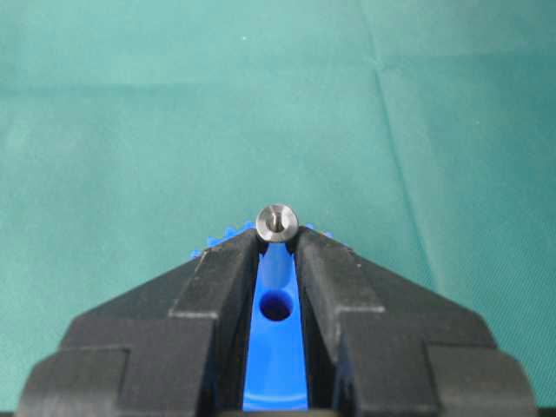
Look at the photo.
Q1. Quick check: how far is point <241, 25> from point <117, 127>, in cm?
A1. I get 9.3 centimetres.

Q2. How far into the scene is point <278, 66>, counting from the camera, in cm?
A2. Close to 30.7 centimetres.

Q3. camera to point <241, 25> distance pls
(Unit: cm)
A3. It's about 32.0 centimetres away.

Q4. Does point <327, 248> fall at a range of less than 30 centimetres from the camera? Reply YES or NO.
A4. YES

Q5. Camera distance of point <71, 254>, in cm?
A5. Estimated at 25.9 centimetres.

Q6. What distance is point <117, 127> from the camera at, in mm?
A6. About 289 millimetres.

